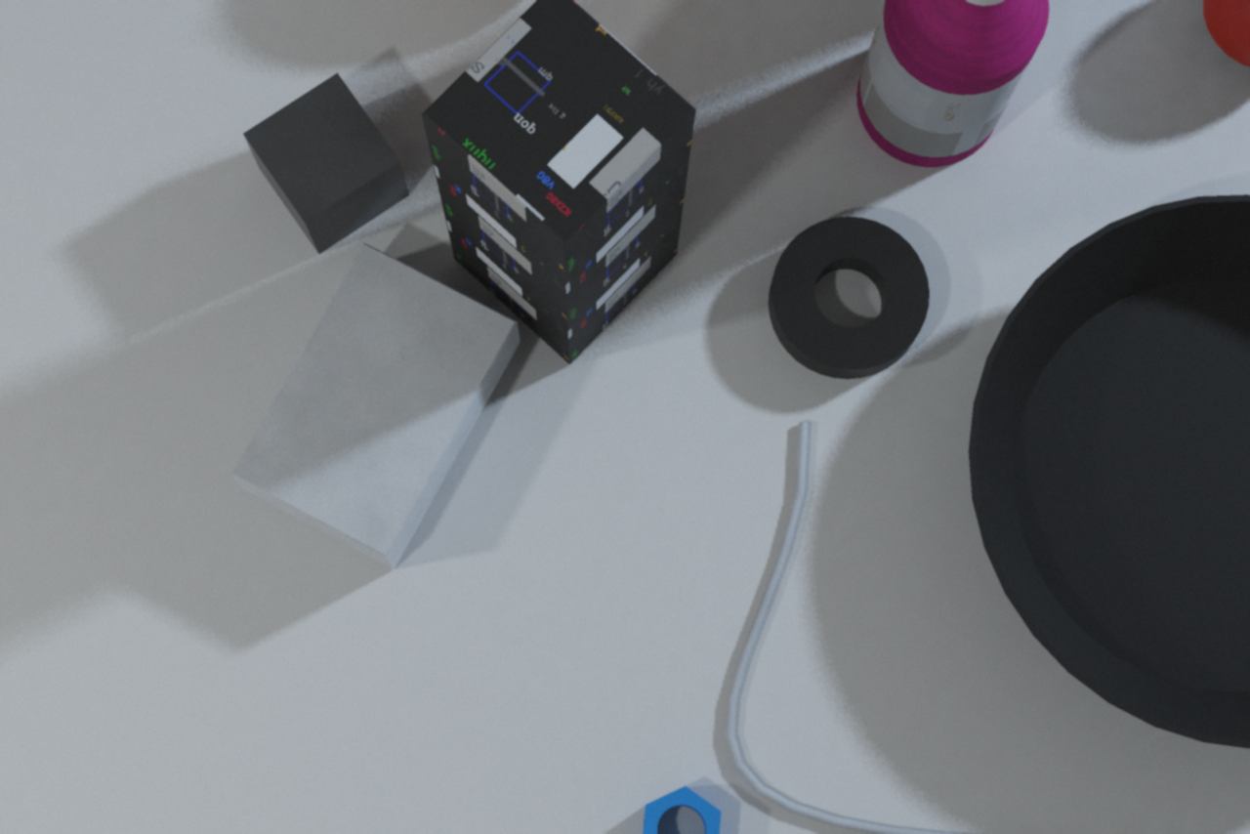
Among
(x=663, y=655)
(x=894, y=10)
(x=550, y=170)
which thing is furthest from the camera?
(x=663, y=655)

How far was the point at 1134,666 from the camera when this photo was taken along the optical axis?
0.953 m

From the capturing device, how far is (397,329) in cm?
94.4

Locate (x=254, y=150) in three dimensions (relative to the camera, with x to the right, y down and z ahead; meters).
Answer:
(-0.161, -0.116, 0.951)

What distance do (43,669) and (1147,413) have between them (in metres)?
0.499

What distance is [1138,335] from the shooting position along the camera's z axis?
98.4 centimetres

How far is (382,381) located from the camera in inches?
36.97

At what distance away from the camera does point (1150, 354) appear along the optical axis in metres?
0.982

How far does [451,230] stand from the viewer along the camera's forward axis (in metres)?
0.940

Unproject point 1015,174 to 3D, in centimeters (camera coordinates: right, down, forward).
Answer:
(17.9, -11.1, 100.3)

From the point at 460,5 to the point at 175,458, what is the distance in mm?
247

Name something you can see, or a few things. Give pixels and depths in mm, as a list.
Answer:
- box [562,172]: 797 mm

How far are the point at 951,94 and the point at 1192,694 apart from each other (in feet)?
0.914

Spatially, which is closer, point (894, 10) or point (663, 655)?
point (894, 10)

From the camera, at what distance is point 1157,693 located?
935 mm

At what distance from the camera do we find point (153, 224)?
3.256 ft

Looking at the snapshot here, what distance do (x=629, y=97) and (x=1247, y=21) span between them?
0.325 metres

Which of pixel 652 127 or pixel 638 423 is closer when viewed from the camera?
pixel 652 127
